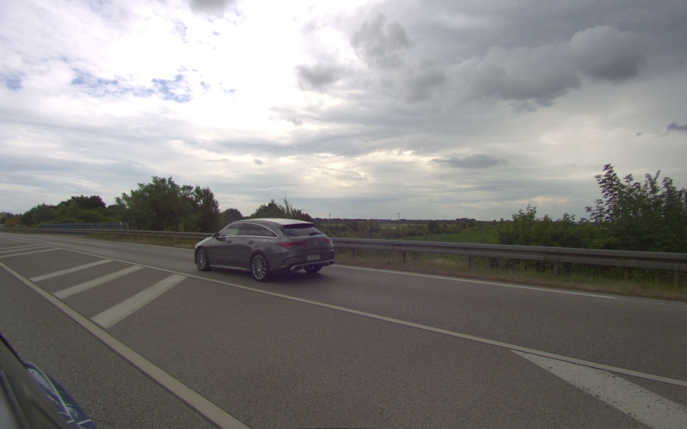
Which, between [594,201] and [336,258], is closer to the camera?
[336,258]

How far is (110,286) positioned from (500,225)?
989cm

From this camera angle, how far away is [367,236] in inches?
283

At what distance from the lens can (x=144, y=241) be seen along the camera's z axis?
23784 millimetres

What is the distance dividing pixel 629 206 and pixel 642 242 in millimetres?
941

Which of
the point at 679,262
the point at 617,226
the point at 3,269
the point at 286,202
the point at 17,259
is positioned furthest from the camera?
the point at 286,202

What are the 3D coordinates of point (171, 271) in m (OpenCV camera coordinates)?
(-4.74, 1.61, 10.19)

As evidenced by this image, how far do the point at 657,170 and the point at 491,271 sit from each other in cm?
527

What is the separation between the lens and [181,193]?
34.1 metres

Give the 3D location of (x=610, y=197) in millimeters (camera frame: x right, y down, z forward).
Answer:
(7241, -415, 9497)

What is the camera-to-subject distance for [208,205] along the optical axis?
106ft

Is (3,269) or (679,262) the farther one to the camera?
(3,269)

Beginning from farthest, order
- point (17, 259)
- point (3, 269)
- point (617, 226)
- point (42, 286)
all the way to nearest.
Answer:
point (17, 259) > point (3, 269) > point (617, 226) > point (42, 286)

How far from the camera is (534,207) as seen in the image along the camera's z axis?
9207mm

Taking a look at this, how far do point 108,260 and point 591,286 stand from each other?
49.2 feet

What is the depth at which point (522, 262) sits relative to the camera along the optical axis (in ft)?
32.0

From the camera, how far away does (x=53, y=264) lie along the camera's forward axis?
1243cm

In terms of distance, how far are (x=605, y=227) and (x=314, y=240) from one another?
26.2 ft

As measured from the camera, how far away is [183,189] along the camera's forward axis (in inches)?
1341

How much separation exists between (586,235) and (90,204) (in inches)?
3696

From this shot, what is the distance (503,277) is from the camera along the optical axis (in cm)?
798

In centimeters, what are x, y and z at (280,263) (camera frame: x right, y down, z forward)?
(-121, 103, 752)

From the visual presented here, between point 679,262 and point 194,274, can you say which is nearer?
point 679,262
